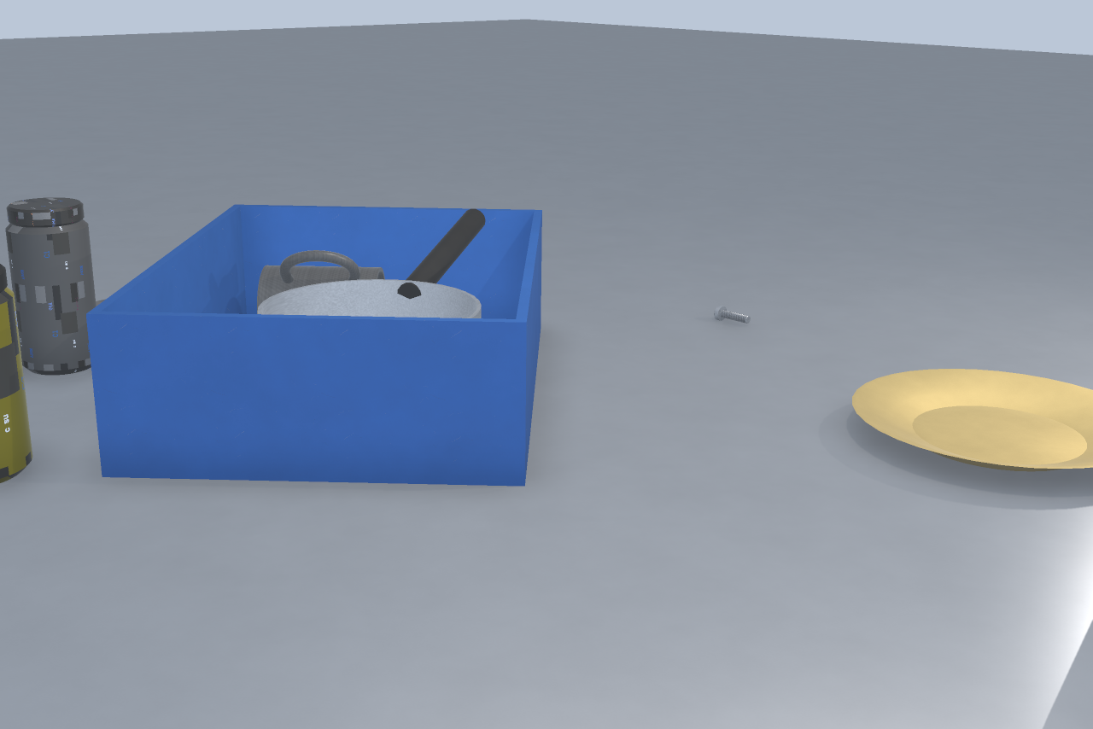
### Depth comparison between the plate seen at (984, 416) and the bolt seen at (729, 315): which is farther?
a. the plate b. the bolt
b.

### Depth comparison between the point at (609, 258) and the point at (35, 358): which is farther?
a. the point at (609, 258) b. the point at (35, 358)
a.

### Depth comparison between the jar seen at (51, 282) and the point at (675, 487): which is farther?
a. the jar seen at (51, 282) b. the point at (675, 487)
a.

### Depth comparison between the point at (398, 309) and the point at (402, 233): which is farther?
a. the point at (398, 309) b. the point at (402, 233)
b.

### Camera-to-point at (353, 305) range?
a. 0.500 m b. 1.075 m
b.

